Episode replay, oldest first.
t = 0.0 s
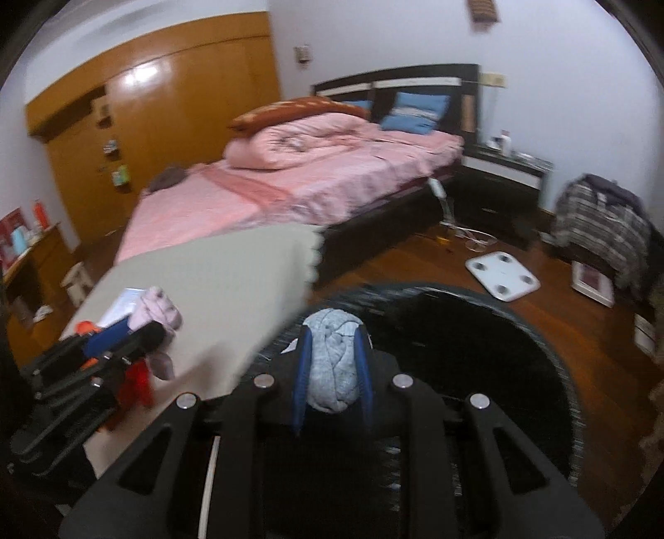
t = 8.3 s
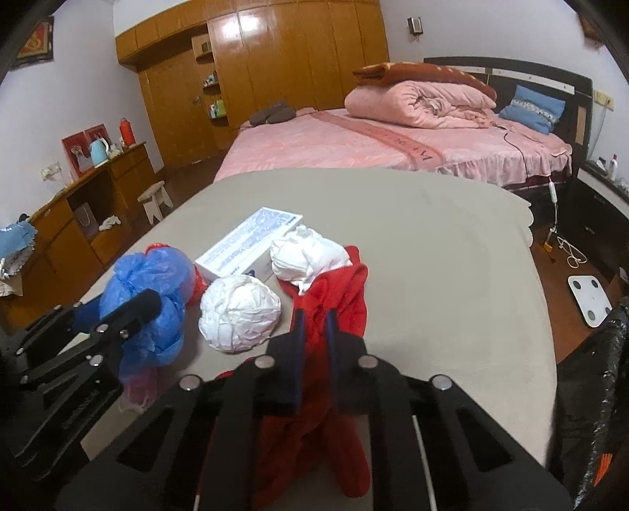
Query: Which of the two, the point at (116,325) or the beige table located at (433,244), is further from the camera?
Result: the beige table located at (433,244)
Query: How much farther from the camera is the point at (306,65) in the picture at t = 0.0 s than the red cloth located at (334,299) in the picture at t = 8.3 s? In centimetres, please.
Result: 210.2 cm
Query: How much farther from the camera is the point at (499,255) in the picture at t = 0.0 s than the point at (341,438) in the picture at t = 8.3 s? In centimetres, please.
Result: 99.0 cm
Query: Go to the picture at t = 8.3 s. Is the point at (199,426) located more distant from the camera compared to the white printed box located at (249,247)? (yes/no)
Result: no
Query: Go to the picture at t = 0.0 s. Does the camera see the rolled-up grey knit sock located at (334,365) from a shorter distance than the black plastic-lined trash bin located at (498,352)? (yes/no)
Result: yes
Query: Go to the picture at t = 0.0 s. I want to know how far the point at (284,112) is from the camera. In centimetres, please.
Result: ~102.9 cm
